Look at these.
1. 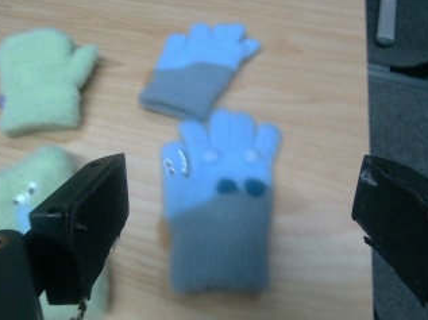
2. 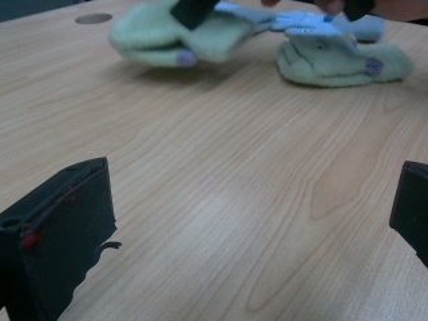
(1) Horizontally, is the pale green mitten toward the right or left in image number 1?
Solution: left
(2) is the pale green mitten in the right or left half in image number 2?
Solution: right
